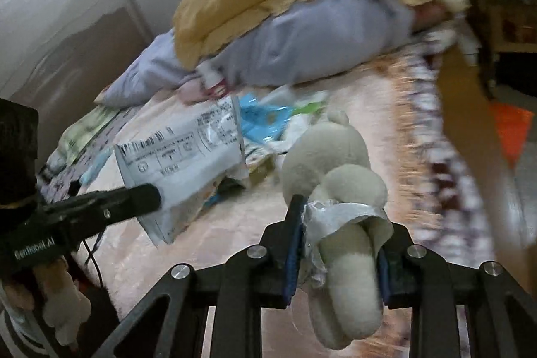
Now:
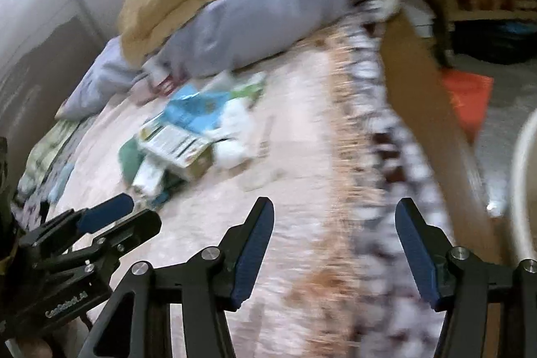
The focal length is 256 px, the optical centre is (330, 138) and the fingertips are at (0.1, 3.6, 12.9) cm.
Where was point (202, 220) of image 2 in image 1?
[258, 226]
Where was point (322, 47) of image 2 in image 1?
[384, 74]
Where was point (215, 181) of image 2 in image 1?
[272, 190]
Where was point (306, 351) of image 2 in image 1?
[355, 353]
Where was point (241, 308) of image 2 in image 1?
[291, 306]
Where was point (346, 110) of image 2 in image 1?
[409, 139]
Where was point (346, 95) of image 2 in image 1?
[409, 125]
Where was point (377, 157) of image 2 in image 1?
[435, 185]
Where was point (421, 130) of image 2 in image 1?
[473, 164]
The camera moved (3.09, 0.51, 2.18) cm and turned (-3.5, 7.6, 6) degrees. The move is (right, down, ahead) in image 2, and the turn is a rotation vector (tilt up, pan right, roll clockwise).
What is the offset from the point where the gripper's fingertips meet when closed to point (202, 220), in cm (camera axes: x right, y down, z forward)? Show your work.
In image 1: (258, 226)
Lens distortion: too large to triangulate
Estimated depth ≈ 23.7 cm
Right of the camera ≈ -13.6 cm
Down from the camera ≈ 8.7 cm
From the fingertips = (right, down, depth) - fingertips = (-13.6, 8.7, 23.7) - (0.1, 3.6, 12.9) = (-13.7, 5.1, 10.8) cm
Between the fingers? no
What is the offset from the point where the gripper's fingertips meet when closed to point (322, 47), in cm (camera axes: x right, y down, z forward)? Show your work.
In image 1: (384, 74)
Lens distortion: too large to triangulate
Estimated depth ≈ 33.7 cm
Right of the camera ≈ -1.1 cm
Down from the camera ≈ -12.5 cm
From the fingertips = (right, down, depth) - fingertips = (-1.1, -12.5, 33.7) - (0.1, 3.6, 12.9) = (-1.2, -16.1, 20.8) cm
Between the fingers? no
